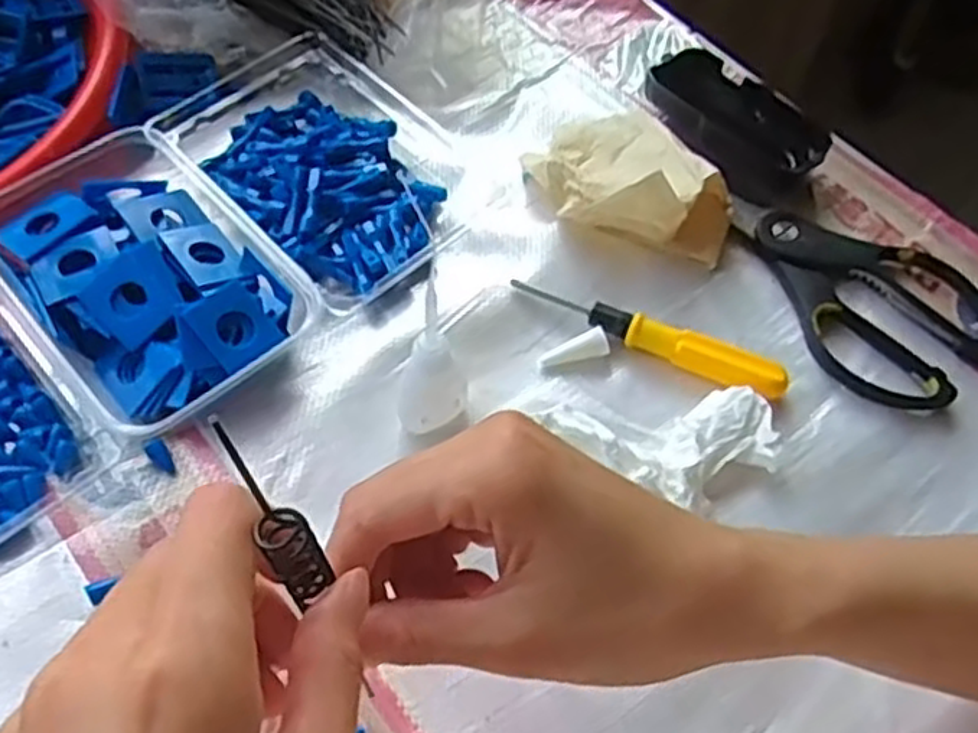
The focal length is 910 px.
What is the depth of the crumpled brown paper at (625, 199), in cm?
48.8
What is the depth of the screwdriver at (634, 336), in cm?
45.3
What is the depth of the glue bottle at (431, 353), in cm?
39.7
